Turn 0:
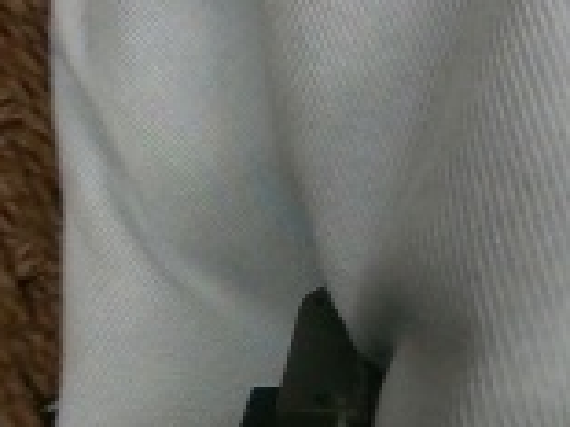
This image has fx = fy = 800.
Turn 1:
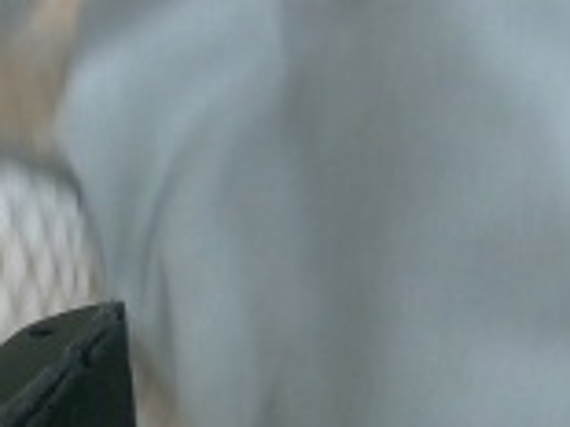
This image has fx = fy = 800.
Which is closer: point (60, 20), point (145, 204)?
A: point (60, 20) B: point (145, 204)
B: point (145, 204)
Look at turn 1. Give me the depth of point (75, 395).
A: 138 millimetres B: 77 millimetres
B: 77 millimetres
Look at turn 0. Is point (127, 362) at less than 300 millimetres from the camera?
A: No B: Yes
B: Yes
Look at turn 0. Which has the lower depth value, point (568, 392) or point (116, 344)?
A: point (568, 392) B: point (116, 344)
A: point (568, 392)
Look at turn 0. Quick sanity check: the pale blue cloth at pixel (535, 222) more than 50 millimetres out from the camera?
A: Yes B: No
A: Yes
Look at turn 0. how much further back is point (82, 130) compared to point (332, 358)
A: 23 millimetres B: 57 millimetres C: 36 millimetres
C: 36 millimetres
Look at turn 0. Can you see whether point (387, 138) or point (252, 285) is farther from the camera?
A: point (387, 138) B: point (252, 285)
B: point (252, 285)
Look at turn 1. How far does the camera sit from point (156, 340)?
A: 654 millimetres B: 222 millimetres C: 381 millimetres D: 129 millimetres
D: 129 millimetres
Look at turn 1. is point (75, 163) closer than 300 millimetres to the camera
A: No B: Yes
B: Yes
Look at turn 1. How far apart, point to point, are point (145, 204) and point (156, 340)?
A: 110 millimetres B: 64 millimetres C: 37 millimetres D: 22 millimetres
D: 22 millimetres
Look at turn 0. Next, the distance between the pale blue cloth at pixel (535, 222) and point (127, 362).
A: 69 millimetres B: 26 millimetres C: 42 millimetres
A: 69 millimetres
